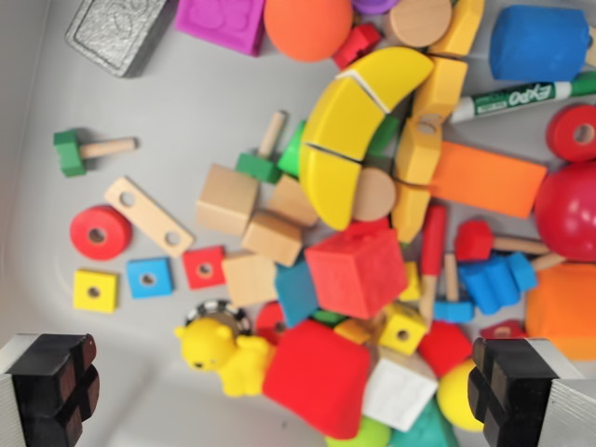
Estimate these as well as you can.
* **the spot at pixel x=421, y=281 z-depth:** 43 centimeters
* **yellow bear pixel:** x=223, y=351
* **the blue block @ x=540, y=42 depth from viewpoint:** 34 centimeters
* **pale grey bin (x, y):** x=177, y=93
